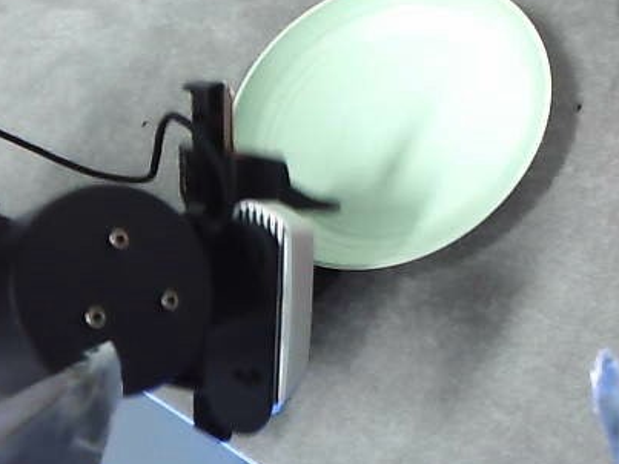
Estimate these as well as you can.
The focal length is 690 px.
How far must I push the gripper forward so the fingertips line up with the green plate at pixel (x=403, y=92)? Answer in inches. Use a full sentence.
The green plate at pixel (x=403, y=92) lies ahead of the gripper tips, along the gripper axis, by 12.6 inches.

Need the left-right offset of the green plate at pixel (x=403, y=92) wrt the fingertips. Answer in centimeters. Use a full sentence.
Compared with the fingertips, the green plate at pixel (x=403, y=92) sits off to the side by 2.6 centimeters to the right.

